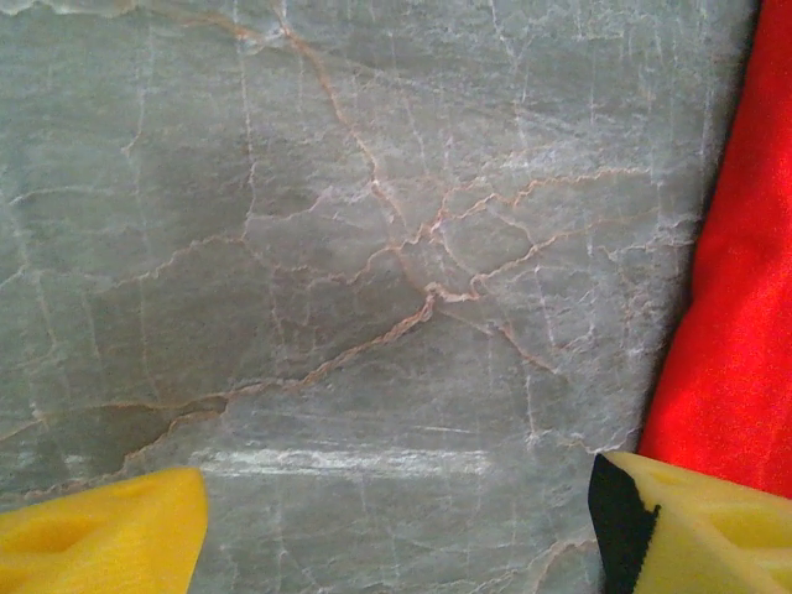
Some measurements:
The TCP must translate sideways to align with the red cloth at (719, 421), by 9.7 cm right.
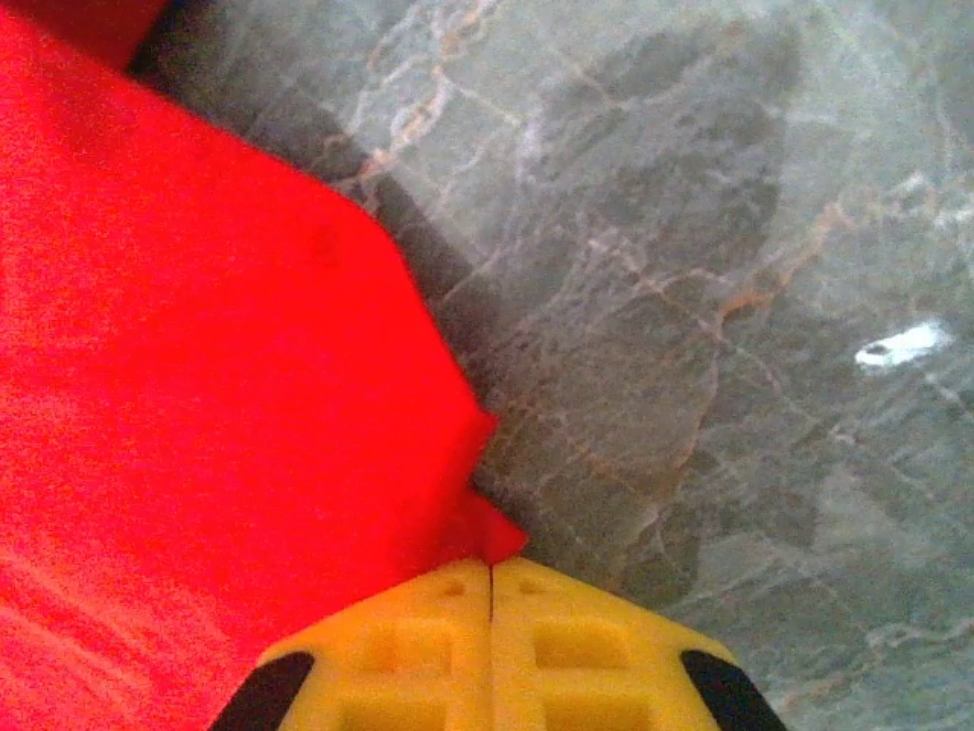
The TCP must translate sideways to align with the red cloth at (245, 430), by 3.7 cm left.
